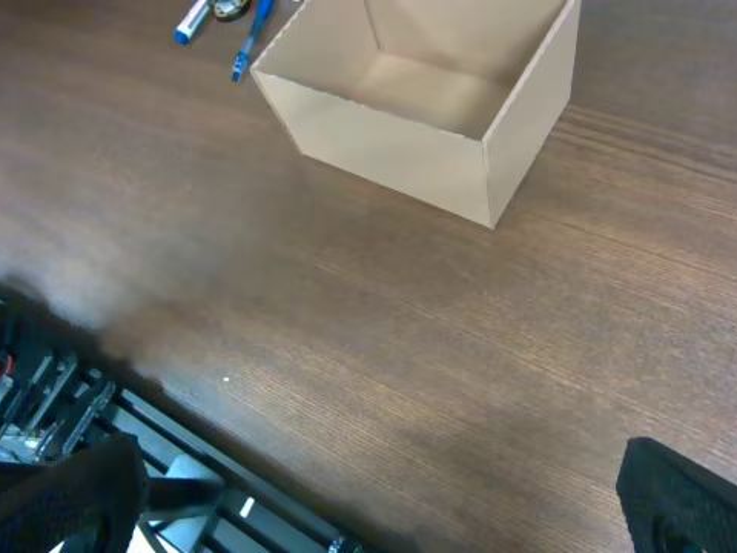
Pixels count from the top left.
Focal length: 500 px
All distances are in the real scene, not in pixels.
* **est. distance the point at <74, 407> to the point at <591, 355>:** 38.5 centimetres.
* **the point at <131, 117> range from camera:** 54.9 centimetres.
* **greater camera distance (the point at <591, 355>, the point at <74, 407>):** The point at <74, 407>.
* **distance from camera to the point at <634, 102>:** 38.2 centimetres.
